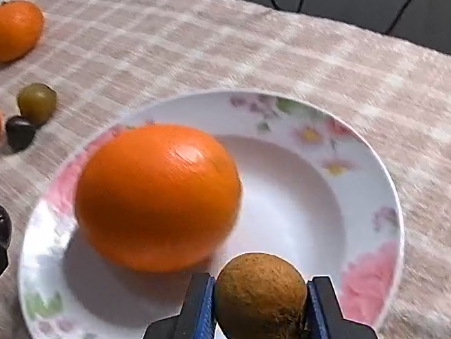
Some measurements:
- If I flick the flowered white plate located at (319, 197) sideways toward whichever left-or-right border of the image is closest, does it go left or right?
- Right.
- If you covered the half of the photo that doesn't show the part of the flowered white plate located at (319, 197), which half would stay visible, right or left?
- Right.
